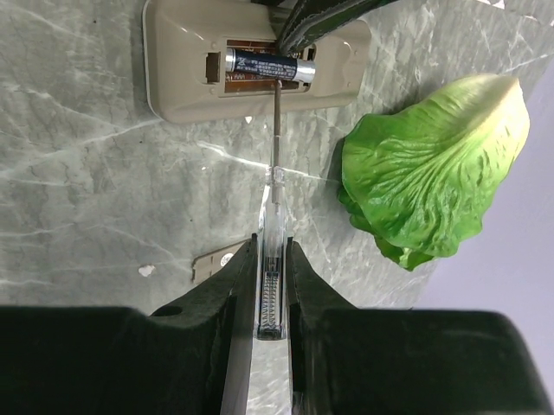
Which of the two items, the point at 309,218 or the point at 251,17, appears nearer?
the point at 251,17

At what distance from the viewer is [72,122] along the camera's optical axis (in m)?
0.133

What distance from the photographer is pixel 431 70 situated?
0.974 feet

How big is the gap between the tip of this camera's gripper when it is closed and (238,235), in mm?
92

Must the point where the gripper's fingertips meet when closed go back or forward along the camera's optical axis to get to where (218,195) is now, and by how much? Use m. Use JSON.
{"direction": "forward", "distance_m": 0.056}

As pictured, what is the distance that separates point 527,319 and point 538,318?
19 millimetres

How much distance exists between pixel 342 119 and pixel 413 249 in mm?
111

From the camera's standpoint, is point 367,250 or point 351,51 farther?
point 367,250

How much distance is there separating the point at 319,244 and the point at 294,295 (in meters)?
0.239

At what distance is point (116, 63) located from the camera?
0.435ft

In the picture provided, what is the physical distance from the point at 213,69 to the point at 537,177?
0.662 meters

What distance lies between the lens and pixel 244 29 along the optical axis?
0.140 meters

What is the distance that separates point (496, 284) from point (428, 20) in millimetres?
615

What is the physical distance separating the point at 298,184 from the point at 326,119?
51mm

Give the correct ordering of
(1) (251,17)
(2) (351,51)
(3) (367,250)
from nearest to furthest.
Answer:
(1) (251,17) < (2) (351,51) < (3) (367,250)

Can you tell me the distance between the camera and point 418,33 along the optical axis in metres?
0.256

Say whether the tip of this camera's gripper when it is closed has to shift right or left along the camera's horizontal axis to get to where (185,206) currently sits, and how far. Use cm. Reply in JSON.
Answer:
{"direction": "left", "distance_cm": 5.0}

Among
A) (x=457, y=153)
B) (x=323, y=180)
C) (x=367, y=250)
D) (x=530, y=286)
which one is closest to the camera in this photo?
(x=457, y=153)

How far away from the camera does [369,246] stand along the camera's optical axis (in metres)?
0.413

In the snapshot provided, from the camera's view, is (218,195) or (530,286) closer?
(218,195)

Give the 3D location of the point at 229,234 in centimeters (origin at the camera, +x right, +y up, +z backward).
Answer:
(-3.6, -2.0, -23.1)

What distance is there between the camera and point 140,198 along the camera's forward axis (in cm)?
17.1

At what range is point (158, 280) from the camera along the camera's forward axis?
0.208 m

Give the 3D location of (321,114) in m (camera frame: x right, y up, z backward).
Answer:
(0.026, 0.062, -0.230)

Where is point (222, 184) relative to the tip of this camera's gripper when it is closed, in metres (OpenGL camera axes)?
(-0.031, 0.031, -0.054)

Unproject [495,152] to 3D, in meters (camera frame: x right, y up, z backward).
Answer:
(0.159, 0.040, -0.253)

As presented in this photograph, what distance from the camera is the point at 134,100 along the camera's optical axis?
5.70 inches
